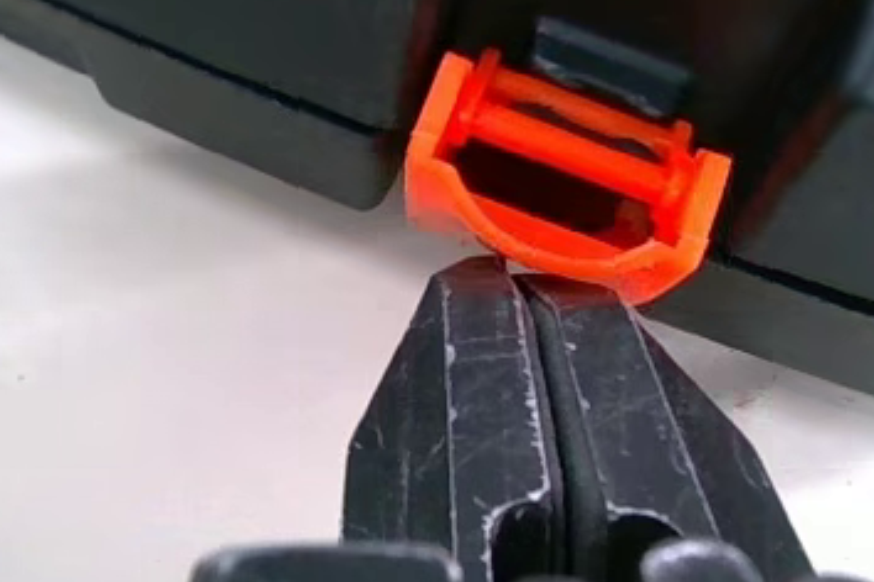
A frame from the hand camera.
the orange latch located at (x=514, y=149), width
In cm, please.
1.6
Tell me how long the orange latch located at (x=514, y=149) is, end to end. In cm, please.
2.7
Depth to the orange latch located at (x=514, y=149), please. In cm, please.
8.3
